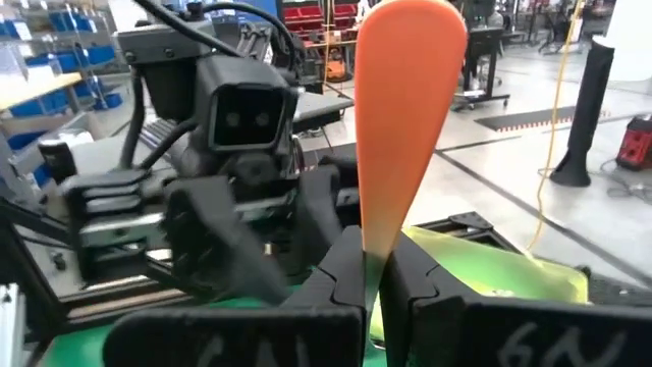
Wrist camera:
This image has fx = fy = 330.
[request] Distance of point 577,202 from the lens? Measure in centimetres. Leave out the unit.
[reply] 222.9
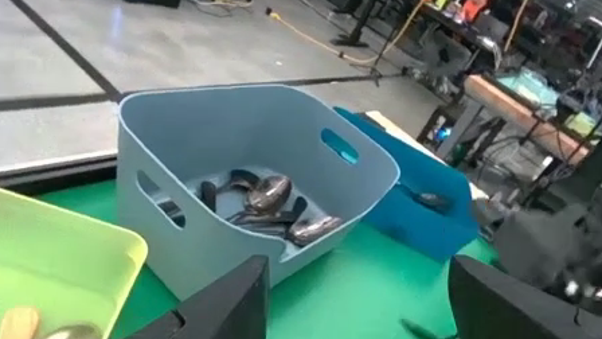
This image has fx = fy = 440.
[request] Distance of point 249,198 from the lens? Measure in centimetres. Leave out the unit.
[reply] 49.3
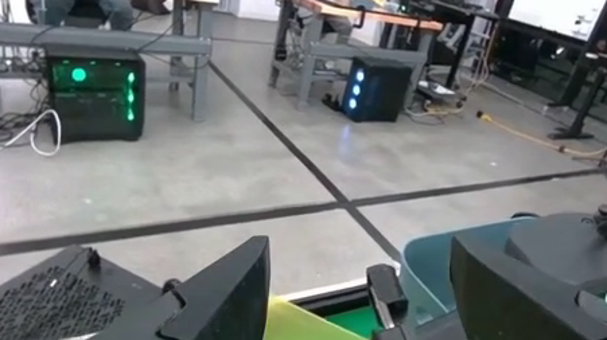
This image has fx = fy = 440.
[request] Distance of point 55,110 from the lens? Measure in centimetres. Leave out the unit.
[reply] 234.2
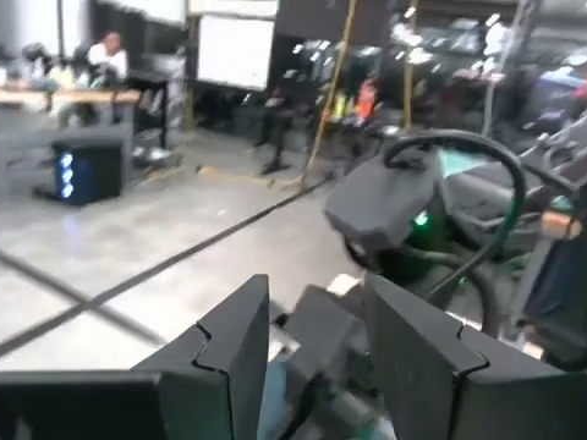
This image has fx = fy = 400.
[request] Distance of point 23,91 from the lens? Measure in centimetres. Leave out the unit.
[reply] 249.1
